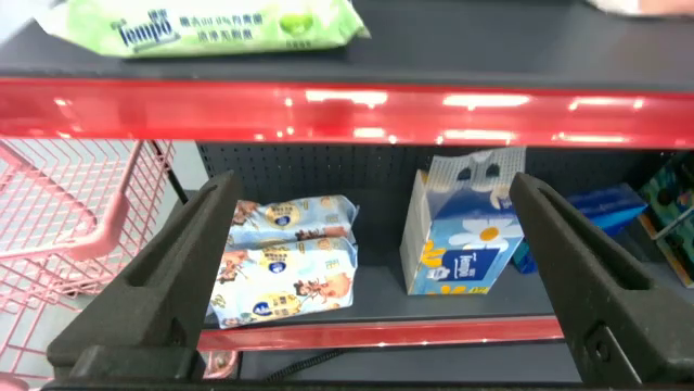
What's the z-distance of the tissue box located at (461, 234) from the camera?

approximately 47 centimeters

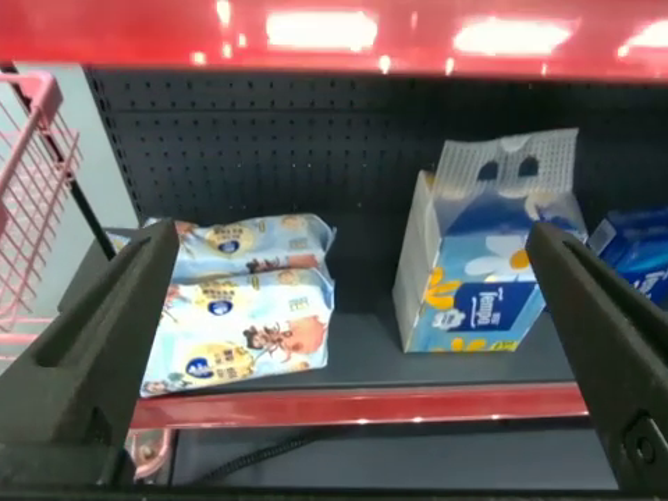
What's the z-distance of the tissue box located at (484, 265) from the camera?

approximately 43 centimeters

